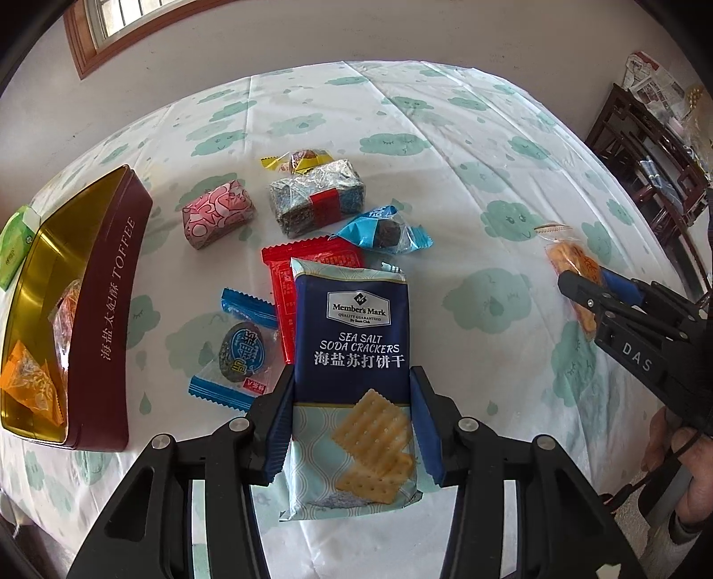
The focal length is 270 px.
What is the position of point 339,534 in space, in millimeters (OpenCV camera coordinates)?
(-8, 118, 103)

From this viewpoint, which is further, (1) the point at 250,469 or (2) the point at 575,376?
(2) the point at 575,376

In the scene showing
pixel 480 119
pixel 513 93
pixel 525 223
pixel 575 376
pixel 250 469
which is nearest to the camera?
pixel 250 469

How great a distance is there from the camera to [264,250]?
16.0cm

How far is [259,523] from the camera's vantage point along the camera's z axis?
10.4 centimetres

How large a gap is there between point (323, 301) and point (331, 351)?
0.02 meters

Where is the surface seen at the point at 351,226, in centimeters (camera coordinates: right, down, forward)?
(-0.2, -4.3, 15.0)

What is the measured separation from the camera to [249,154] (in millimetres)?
227

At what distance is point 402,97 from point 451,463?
1.302ft

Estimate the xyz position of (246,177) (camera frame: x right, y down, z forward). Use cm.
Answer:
(-9.5, -11.0, 21.0)

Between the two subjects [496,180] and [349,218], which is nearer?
[349,218]

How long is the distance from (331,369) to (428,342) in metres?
0.07

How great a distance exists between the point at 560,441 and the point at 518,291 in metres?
0.11

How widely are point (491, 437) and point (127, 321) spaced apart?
0.23 metres

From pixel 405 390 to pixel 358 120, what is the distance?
0.28 m

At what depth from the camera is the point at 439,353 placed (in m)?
0.15

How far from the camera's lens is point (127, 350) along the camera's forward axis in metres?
0.14

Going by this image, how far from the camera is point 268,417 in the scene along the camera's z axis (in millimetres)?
80

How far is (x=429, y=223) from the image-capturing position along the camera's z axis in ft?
0.61

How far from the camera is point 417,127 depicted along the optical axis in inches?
9.86

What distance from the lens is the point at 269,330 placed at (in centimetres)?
14.9

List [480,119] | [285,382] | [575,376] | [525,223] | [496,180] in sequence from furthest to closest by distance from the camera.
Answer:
[480,119]
[496,180]
[525,223]
[575,376]
[285,382]

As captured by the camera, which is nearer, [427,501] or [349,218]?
[427,501]
